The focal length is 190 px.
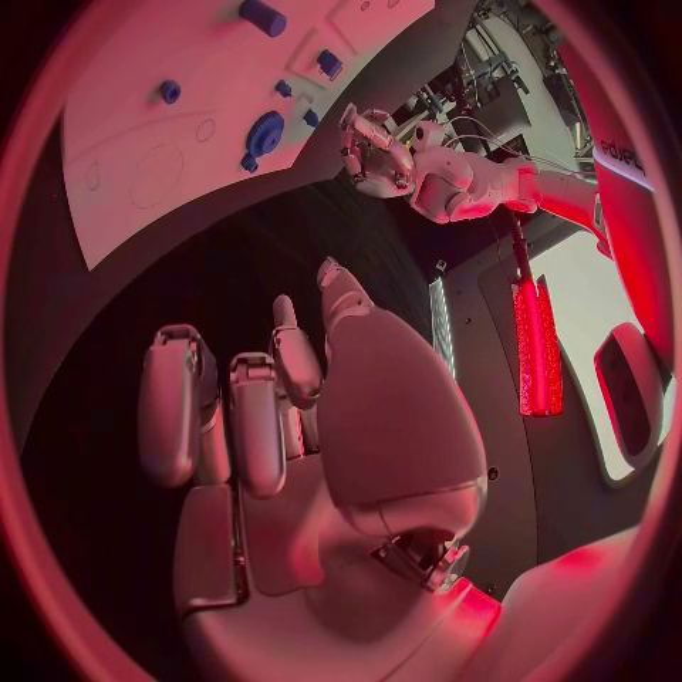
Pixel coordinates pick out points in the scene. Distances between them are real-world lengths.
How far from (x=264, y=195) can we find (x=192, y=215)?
21.4cm

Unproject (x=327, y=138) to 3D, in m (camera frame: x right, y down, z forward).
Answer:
(-0.020, -0.388, 0.364)

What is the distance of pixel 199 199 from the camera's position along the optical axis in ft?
0.689

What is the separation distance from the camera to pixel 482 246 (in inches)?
80.90

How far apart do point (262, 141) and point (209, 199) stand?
0.112 m

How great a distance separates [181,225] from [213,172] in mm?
84

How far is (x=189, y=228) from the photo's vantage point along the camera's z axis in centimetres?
23.5

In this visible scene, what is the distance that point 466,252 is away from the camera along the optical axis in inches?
84.86

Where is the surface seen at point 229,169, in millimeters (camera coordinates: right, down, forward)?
(-152, -195, 208)

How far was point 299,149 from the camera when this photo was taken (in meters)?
0.319

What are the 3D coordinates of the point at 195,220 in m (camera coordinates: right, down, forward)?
(-0.225, -0.154, 0.237)

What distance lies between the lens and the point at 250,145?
19.0cm

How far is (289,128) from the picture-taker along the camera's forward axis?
9.22 inches

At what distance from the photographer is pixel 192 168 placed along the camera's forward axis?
0.486ft

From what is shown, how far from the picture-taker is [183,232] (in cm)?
22.9
